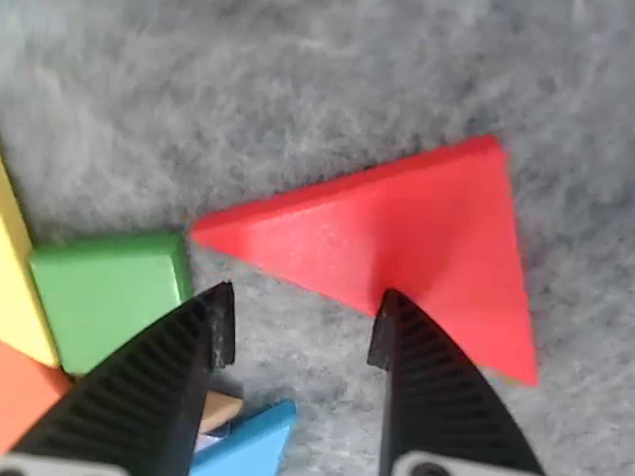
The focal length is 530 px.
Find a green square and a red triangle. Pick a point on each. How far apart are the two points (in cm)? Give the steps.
Green square: pixel (105, 291), depth ≈ 12.5 cm
Red triangle: pixel (404, 239), depth ≈ 11.6 cm
Offset in the image plane ≈ 6.9 cm
Depth offset = 12.5 − 11.6 = 0.9 cm
Distance = √(offset in the image plane² + depth offset²) = √(6.9² + 0.9²) = 7.0 cm
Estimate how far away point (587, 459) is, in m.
0.152
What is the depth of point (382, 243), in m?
0.117
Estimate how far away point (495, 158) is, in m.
0.104
